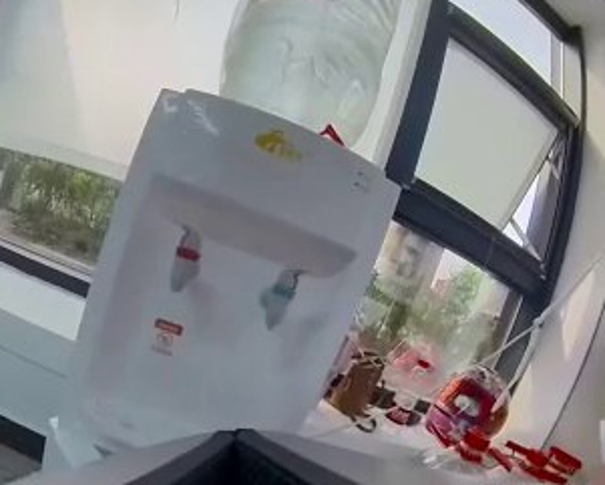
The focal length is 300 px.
> What is the depth value of the dispenser @ (236, 280)?
32.5 centimetres.
> What is the depth value of the spot at (362, 97)?
43.9 centimetres.
> What is the depth value of the spot at (266, 166)?
31.9 centimetres.
> What is the depth value of the spot at (202, 212)?
30.6 centimetres.
